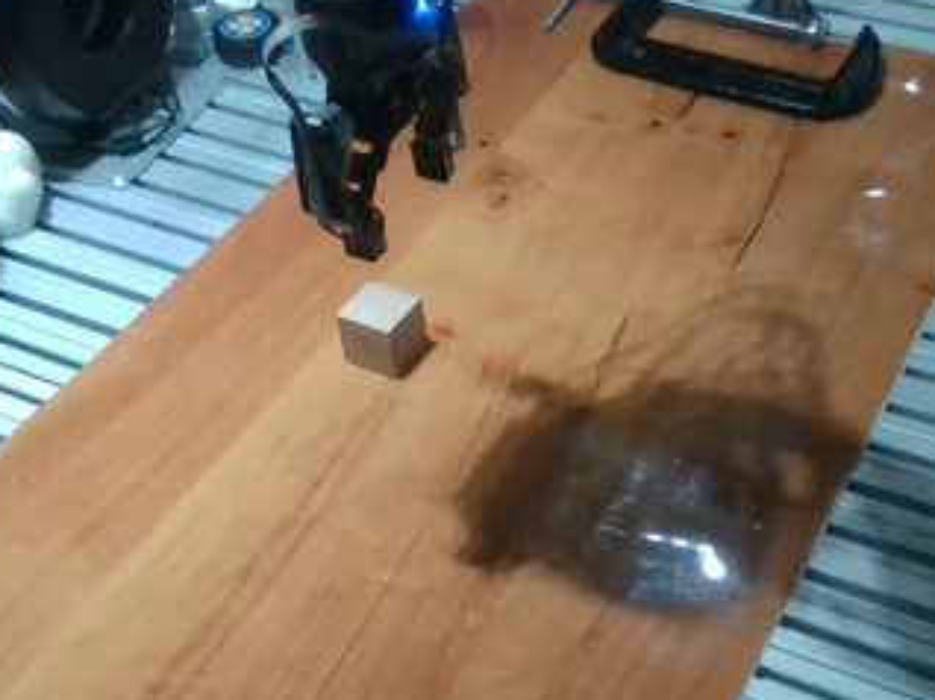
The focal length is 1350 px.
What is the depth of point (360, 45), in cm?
72.0
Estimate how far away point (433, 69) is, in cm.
84.1
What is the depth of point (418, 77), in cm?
77.9
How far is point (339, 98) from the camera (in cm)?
74.9
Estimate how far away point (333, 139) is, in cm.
73.4
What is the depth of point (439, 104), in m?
0.814
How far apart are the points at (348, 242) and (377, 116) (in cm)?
7.8
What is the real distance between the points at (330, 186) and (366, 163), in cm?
3.2
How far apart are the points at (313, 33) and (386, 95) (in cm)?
5.7
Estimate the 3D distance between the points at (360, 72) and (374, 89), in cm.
2.5
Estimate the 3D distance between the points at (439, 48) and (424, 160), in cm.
7.9
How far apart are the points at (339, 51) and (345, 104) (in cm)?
3.4
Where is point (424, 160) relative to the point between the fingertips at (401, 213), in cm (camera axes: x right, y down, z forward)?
1.3, -3.8, 2.0
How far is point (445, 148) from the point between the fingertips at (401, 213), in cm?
5.0
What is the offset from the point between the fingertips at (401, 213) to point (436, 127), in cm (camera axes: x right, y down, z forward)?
2.3, -5.2, -0.4
